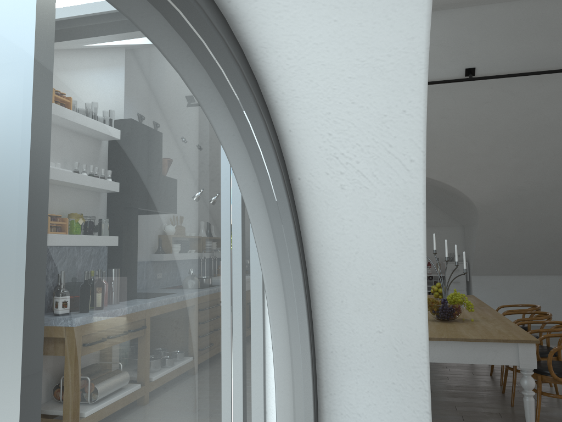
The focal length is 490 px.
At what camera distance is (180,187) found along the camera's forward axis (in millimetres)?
33136

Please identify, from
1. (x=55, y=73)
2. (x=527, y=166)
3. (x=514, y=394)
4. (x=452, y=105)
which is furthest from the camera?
(x=55, y=73)

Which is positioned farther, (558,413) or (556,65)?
(556,65)

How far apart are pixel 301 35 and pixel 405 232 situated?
1.64 ft

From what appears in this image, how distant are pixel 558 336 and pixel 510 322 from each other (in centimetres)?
41

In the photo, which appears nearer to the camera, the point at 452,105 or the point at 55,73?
the point at 452,105

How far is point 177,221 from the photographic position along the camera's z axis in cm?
3306

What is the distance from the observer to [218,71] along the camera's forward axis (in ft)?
48.9

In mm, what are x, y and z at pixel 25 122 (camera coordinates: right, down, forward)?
(-8280, -2400, 15766)

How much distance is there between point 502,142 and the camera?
22.4 feet

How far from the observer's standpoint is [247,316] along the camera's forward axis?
16768 mm

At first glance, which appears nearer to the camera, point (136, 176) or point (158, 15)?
point (158, 15)

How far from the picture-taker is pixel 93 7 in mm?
29815

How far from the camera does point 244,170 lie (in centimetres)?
1492

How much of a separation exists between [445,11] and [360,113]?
214 inches

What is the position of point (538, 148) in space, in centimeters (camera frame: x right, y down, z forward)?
(360, -68, 682)

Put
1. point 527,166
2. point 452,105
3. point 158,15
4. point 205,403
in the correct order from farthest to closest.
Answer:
1. point 205,403
2. point 158,15
3. point 527,166
4. point 452,105

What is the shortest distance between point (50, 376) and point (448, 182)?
31316 millimetres

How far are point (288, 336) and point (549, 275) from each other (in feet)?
20.8

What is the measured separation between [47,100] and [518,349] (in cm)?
1606

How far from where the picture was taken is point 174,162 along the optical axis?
109ft

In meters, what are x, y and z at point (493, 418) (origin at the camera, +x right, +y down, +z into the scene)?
(1.81, 1.89, 4.14)

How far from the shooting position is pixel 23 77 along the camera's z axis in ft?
51.0
